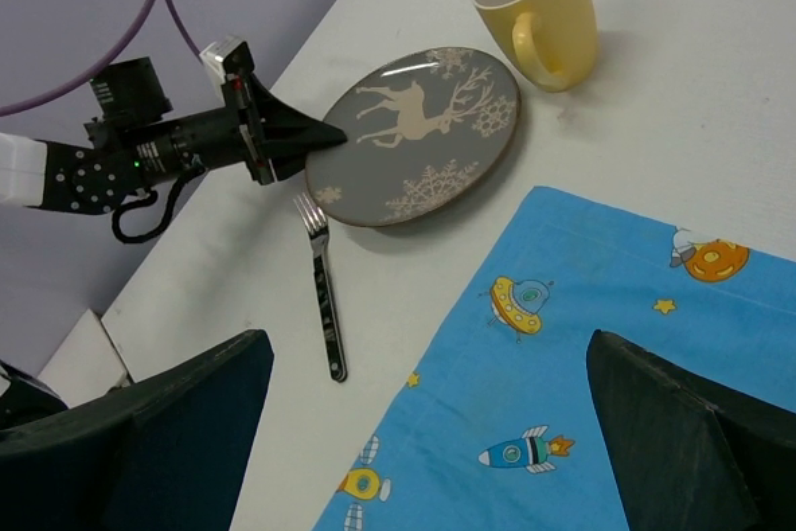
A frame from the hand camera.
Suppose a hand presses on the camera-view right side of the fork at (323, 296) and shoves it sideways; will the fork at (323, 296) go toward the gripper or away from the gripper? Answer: away from the gripper
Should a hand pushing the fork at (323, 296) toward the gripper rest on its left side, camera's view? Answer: yes
